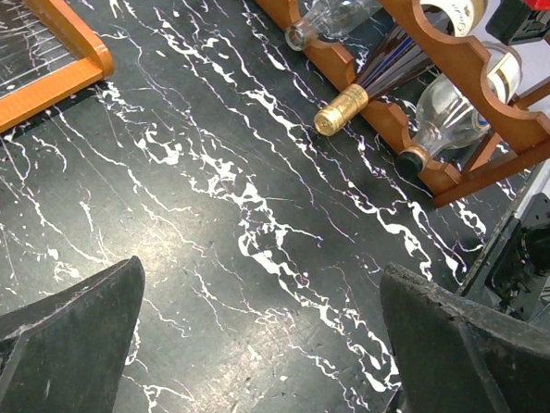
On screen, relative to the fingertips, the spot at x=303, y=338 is lower.
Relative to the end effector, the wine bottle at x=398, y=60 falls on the right.
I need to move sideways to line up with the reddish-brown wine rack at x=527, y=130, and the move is 247 millimeters right.
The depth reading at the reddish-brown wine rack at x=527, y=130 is 370 millimeters.
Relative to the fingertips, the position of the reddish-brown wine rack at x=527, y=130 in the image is higher.
